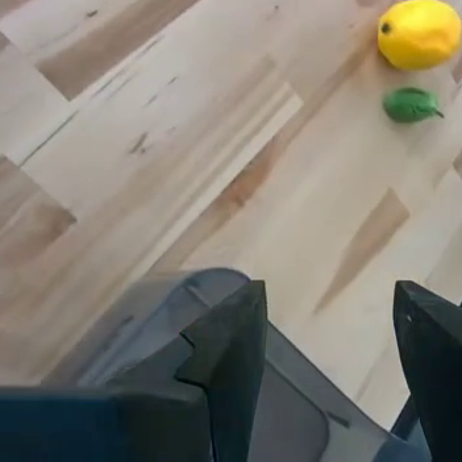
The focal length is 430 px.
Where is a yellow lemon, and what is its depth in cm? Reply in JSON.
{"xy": [420, 25], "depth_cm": 29.2}
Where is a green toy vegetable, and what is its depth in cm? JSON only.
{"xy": [412, 105], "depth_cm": 32.0}
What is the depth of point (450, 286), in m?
0.37
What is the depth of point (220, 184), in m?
0.26
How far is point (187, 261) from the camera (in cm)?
24.6
